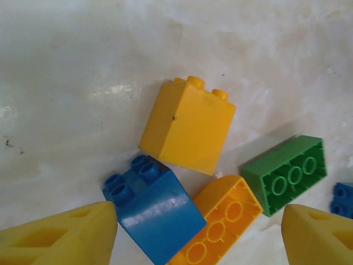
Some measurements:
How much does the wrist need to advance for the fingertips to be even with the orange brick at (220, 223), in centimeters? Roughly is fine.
4 cm
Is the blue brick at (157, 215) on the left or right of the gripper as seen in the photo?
left
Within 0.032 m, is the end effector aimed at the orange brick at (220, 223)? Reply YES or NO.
NO
